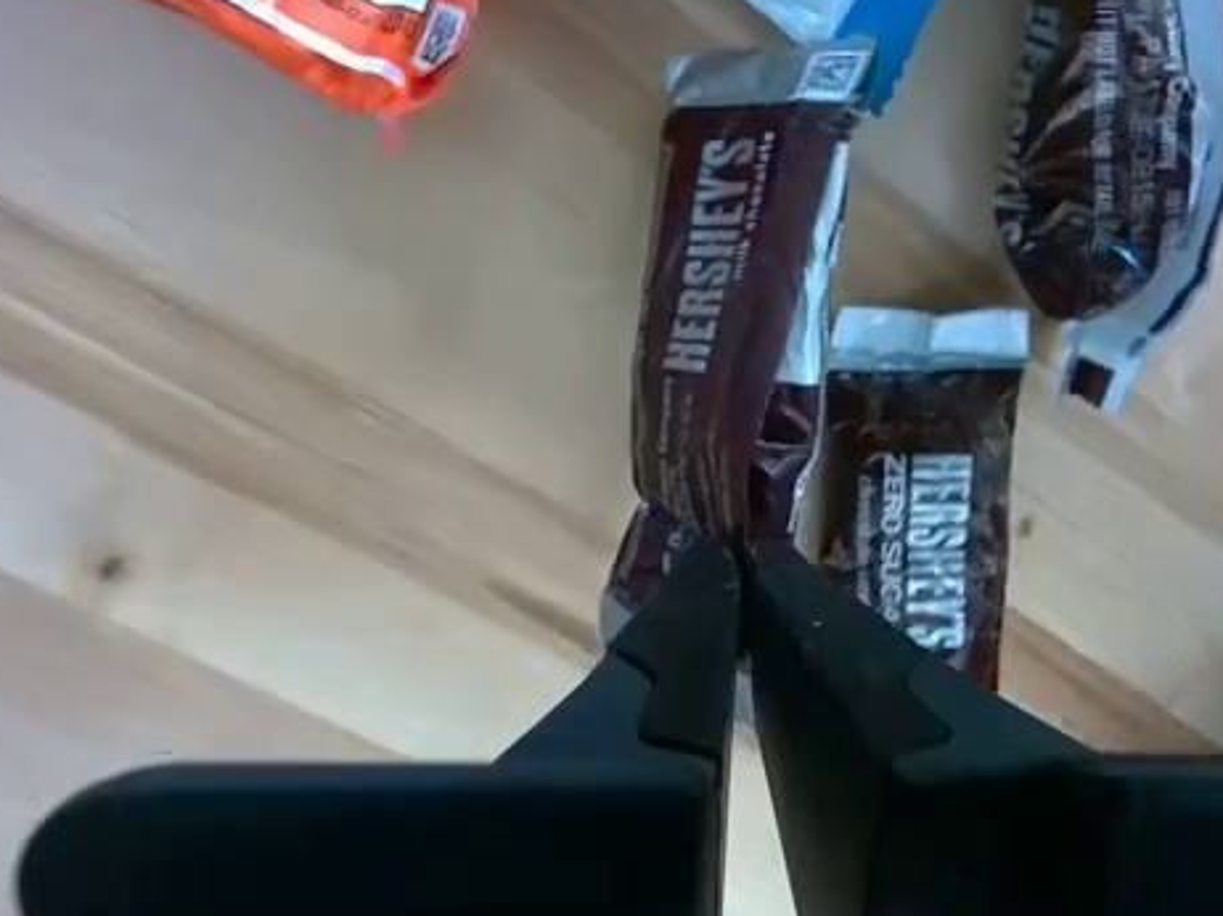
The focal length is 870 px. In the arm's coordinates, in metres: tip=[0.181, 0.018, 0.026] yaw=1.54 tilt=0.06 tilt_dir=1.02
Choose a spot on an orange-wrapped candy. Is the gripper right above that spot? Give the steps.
Orange-wrapped candy: at (358, 33)
Spot straight below the gripper: (728, 469)
Error right in the picture ≈ -0.047 m
Error up in the picture ≈ 0.065 m
Picture right, in the arm's axes = (cos(yaw), sin(yaw)) = (cos(1.54), sin(1.54)) = (0.031, 1.000)
Picture up, in the arm's axes = (-sin(yaw), cos(yaw)) = (-1.000, 0.031)
Move = error right × picture right + error up × picture up = -0.047 × (0.031, 1.000) + 0.065 × (-1.000, 0.031) = (-0.066, -0.045) m
Goal = tip + move = (0.181, 0.018) + (-0.066, -0.045) = (0.115, -0.027) m
Length of the move = √((-0.066)² + (-0.045)²) = 0.080 m
Lined up (within 0.02 m)? 0.080 ≥ 0.02, so no
